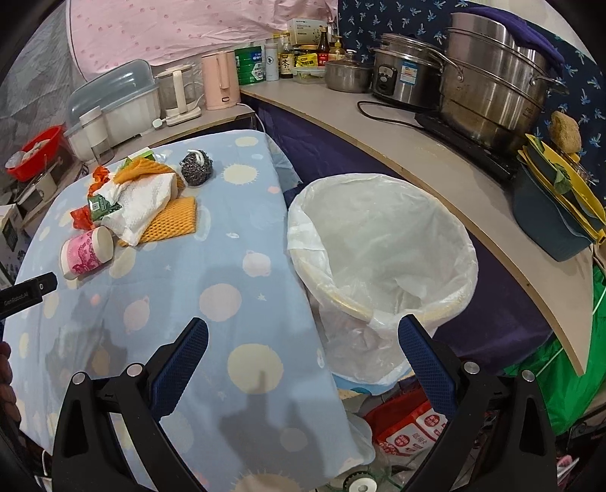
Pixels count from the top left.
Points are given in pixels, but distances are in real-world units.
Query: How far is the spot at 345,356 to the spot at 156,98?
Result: 0.95m.
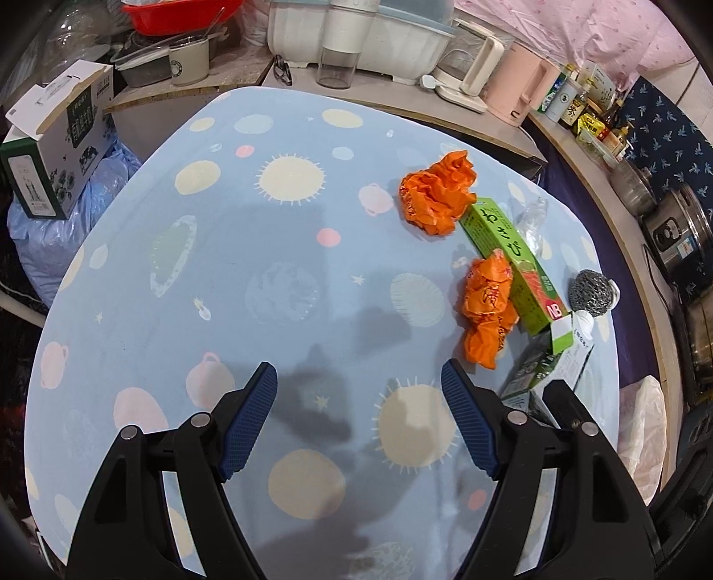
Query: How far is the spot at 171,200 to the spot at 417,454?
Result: 0.29m.
